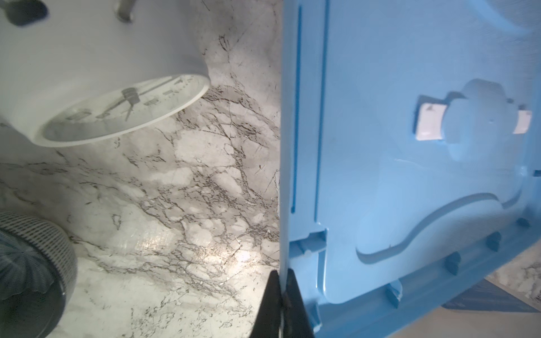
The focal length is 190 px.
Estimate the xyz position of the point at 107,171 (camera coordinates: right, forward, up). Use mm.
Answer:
(-163, 179, 2)

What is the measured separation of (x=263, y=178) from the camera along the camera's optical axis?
22.0cm

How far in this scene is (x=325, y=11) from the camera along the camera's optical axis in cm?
6.7

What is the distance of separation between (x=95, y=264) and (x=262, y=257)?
17.9cm

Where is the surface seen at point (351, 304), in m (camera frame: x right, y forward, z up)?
(0.050, 0.128, -0.083)

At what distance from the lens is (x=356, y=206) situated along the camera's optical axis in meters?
0.104

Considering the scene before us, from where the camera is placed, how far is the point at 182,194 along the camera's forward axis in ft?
0.662

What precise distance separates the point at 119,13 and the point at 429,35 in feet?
0.440

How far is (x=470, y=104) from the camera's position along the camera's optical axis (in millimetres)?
110

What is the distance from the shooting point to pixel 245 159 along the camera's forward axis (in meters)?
0.209

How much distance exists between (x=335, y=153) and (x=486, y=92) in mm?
106

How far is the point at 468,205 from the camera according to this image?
5.49 inches

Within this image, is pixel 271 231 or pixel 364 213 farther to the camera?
pixel 271 231

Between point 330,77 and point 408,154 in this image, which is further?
point 408,154

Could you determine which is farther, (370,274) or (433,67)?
(370,274)

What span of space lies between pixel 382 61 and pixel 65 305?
0.261 meters

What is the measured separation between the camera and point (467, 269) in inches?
5.96

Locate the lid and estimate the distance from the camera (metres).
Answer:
(410, 181), 0.113 metres
